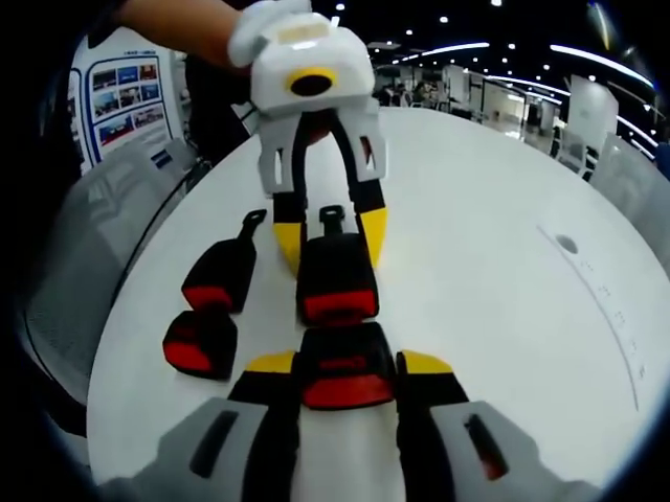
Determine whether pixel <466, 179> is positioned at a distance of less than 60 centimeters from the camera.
Yes.
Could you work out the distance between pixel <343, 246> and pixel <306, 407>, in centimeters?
My estimate is 11.1 centimeters.
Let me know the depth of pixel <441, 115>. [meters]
0.966 meters or so.
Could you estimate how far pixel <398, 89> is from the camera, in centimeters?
Estimated at 433.3 centimeters.
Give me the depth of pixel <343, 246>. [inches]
I'd say 6.3 inches.
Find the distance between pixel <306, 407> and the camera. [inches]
Approximately 4.1 inches.
